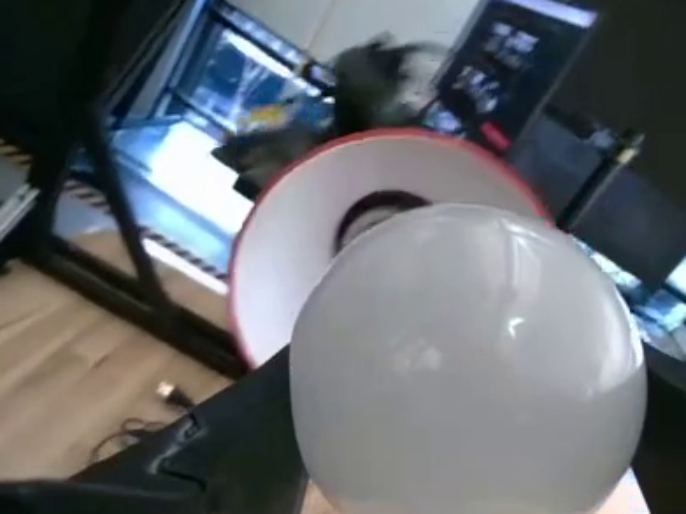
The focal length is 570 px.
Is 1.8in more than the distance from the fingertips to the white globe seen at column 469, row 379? yep
